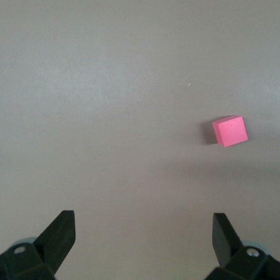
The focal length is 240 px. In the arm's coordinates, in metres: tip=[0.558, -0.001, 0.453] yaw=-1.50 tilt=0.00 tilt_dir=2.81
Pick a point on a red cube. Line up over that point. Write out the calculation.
Red cube: pixel (229, 131)
Going straight down, the gripper lands at: (155, 144)
Offset right in the image ~ 0.177 m
Offset up in the image ~ 0.035 m
Image right, in the arm's axes = (cos(yaw), sin(yaw)) = (cos(-1.50), sin(-1.50)) = (0.071, -0.997)
Image up, in the arm's axes = (-sin(yaw), cos(yaw)) = (0.997, 0.071)
Move = offset right * image right + offset up * image up = 0.177 * (0.071, -0.997) + 0.035 * (0.997, 0.071) = (0.047, -0.174) m
Goal = tip + move = (0.558, -0.001) + (0.047, -0.174) = (0.605, -0.175) m
Distance to move = sqrt(0.047**2 + (-0.174)**2) = 0.180 m
Lined up before moving (within 0.02 m)? 0.180 >= 0.02, so no
